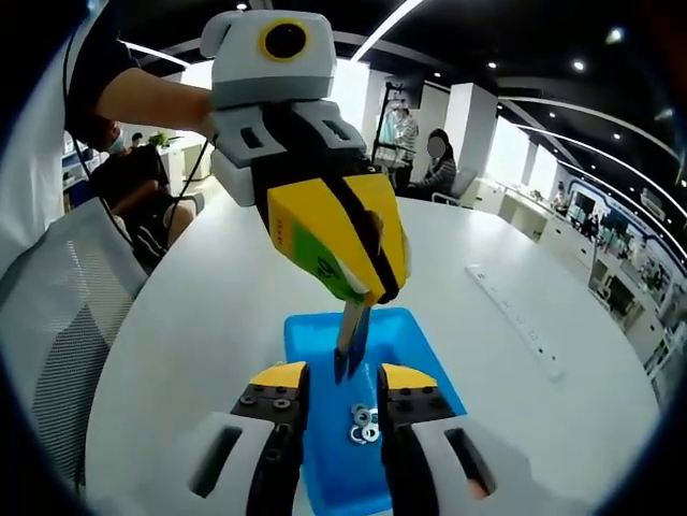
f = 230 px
[request] closest to cam between the container at x=323, y=344 and the tweezers at x=353, y=328?
A. the container
B. the tweezers
[reply] B
[request] What is the distance between the camera and point x=515, y=159?
A. 86 inches
B. 143 inches
[reply] B
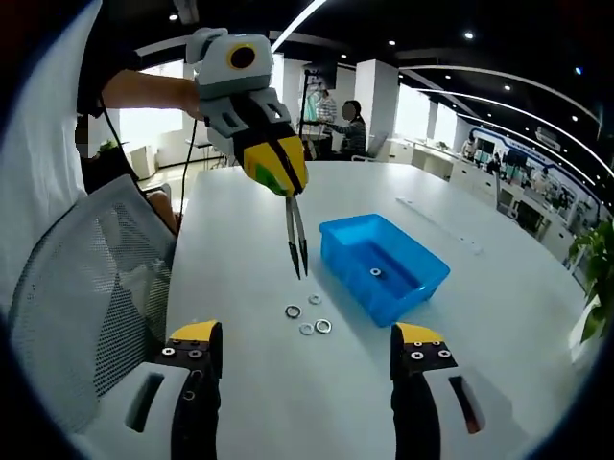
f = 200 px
[request] closest to cam between point x=447, y=131 and point x=380, y=273?
A. point x=380, y=273
B. point x=447, y=131
[reply] A
[request] What is the distance between the camera and the washers at x=306, y=328?
A. 8 inches
B. 17 inches
C. 37 inches
[reply] A
